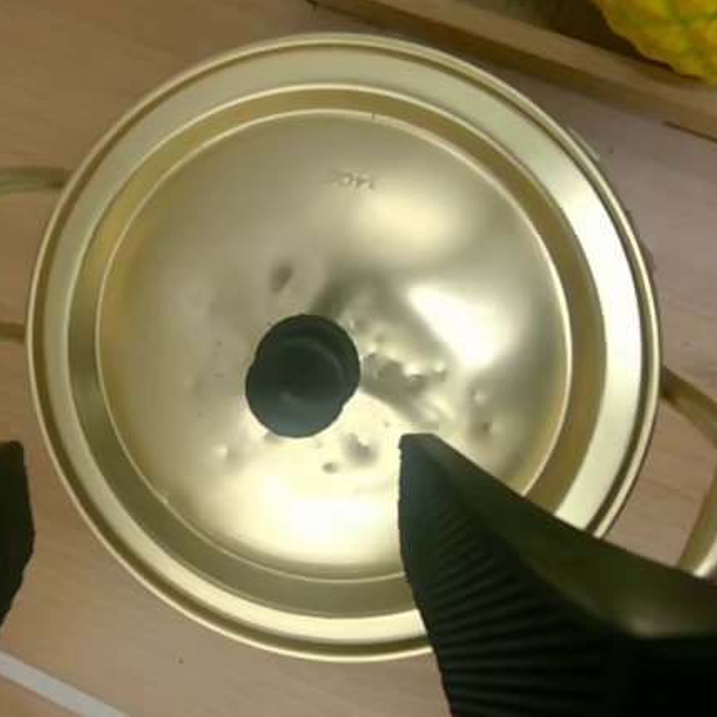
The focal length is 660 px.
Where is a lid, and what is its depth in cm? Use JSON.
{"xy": [335, 247], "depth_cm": 17.4}
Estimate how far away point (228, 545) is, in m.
0.195
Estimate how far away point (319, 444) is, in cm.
18.2
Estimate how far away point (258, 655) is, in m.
0.276
